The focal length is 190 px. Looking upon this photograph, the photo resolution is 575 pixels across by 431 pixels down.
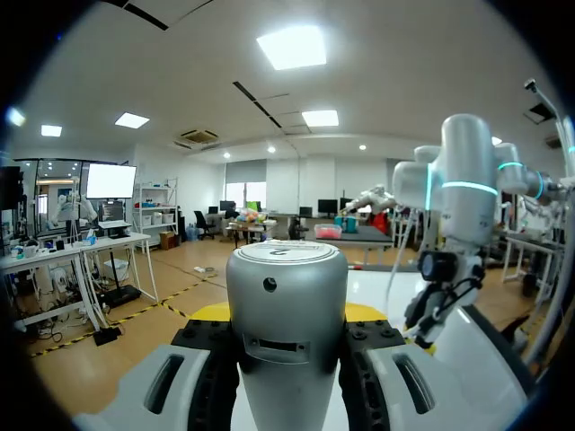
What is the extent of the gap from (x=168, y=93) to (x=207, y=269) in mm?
2764

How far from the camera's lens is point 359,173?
4590 mm

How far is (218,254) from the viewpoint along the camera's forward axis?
367.0 centimetres

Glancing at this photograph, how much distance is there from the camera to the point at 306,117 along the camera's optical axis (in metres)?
2.958

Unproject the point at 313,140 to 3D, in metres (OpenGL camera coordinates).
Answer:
(0.478, 1.844, -4.011)

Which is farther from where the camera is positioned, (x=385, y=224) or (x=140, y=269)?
(x=385, y=224)

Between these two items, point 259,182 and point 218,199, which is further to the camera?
point 218,199

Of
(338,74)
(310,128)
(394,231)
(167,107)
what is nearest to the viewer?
(338,74)

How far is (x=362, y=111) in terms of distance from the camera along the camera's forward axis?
2.624 m

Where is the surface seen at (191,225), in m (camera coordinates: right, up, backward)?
(-2.793, -0.106, -4.800)

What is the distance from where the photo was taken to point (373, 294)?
1.743 ft

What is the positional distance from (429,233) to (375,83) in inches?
80.02

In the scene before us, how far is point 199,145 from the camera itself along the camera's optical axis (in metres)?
4.211

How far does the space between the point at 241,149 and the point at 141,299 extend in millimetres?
4111

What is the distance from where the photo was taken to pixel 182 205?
15.203 ft

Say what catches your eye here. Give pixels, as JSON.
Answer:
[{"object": "probe", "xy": [285, 332]}]

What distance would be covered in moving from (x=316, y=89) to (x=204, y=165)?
4.256 meters

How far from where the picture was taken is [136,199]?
3.296 metres
